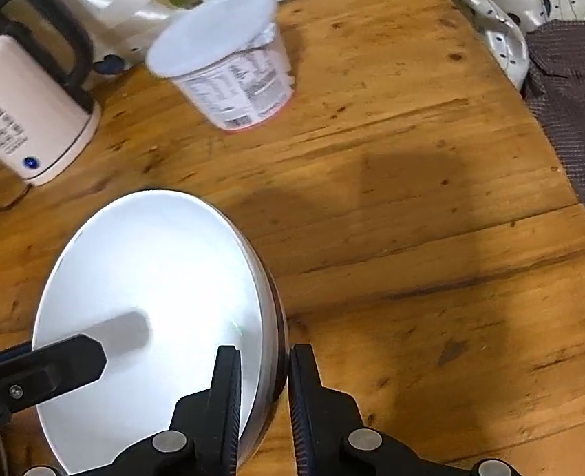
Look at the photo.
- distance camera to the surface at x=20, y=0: 0.357 m
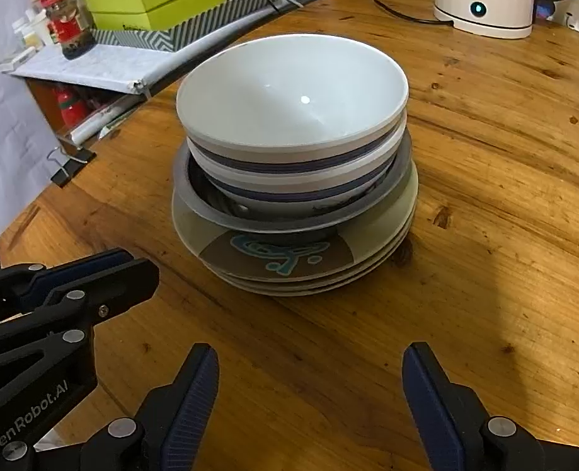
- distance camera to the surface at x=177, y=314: 0.226 m
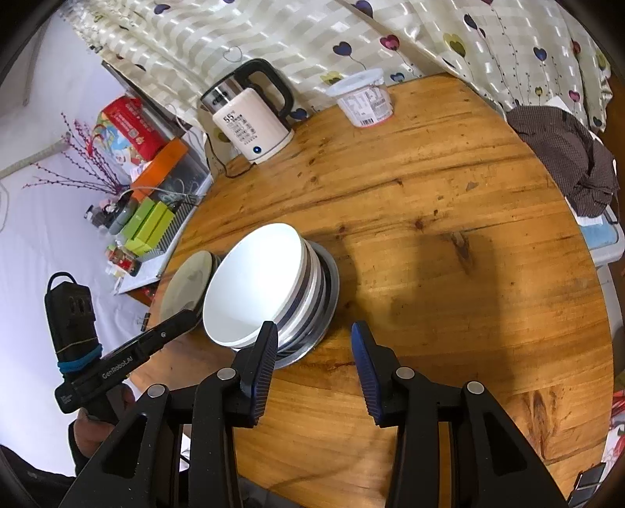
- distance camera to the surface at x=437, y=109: 0.309 m
